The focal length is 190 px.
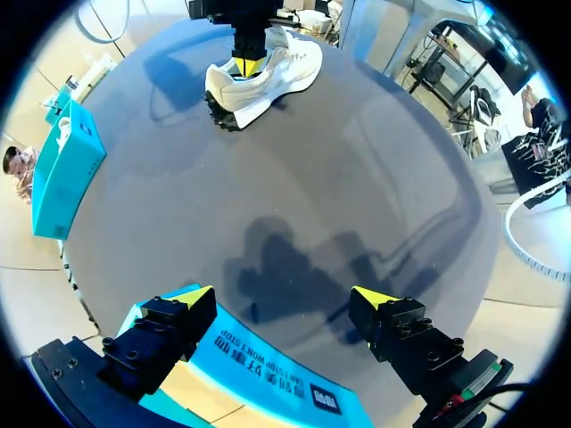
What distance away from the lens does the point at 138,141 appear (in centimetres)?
30.1

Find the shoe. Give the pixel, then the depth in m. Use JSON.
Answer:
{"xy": [260, 75], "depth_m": 0.223}

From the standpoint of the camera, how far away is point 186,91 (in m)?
0.32

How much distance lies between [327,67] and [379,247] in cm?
41.7

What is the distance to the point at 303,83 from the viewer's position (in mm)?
302

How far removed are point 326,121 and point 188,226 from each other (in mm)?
299

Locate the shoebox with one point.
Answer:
(268, 384)

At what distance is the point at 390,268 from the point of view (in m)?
0.27

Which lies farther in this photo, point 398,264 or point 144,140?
point 144,140

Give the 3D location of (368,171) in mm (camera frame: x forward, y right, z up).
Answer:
(294, 144, 80)

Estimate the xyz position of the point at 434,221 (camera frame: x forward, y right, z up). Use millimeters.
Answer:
(283, 296, -6)

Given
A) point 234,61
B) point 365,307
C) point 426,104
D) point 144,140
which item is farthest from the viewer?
point 426,104

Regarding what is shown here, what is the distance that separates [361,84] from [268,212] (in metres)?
0.37

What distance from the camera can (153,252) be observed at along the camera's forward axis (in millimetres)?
266

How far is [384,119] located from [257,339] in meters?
0.47

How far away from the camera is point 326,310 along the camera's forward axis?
0.846 feet

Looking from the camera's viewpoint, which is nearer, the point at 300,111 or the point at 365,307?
the point at 365,307

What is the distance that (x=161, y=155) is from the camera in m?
0.29

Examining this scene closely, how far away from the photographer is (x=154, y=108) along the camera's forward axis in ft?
1.03
